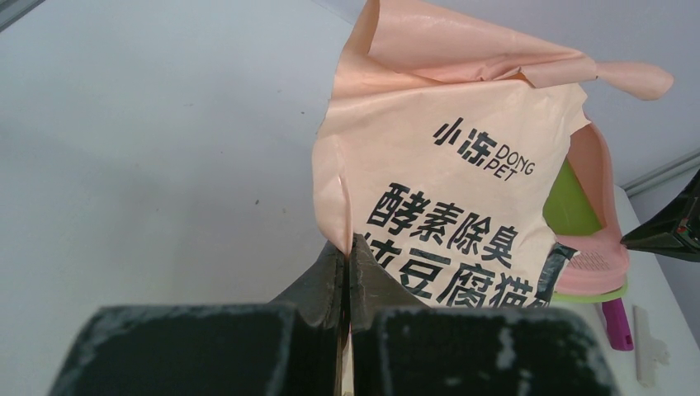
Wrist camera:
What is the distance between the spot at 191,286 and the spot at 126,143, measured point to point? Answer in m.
Approx. 0.147 m
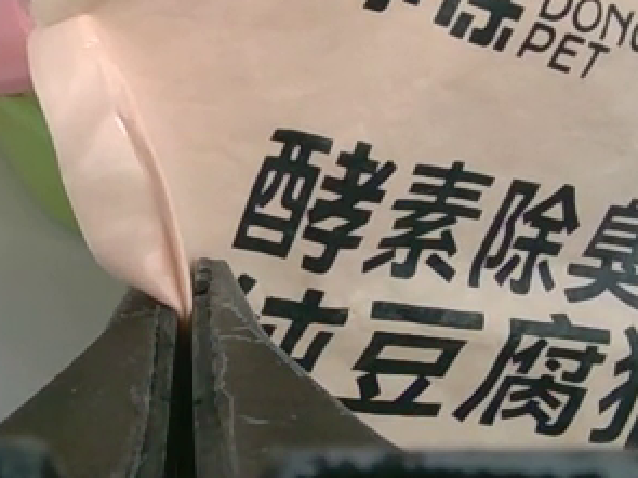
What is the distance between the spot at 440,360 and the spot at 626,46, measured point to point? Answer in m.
Approx. 0.066 m
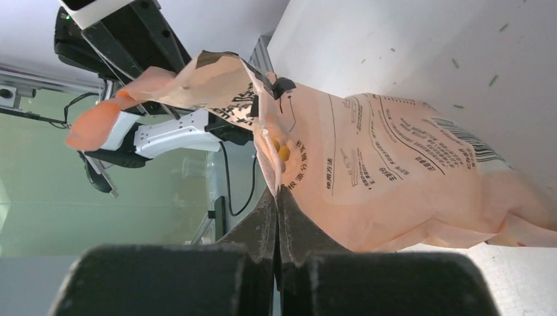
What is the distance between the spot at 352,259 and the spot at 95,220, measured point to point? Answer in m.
Approx. 1.819 m
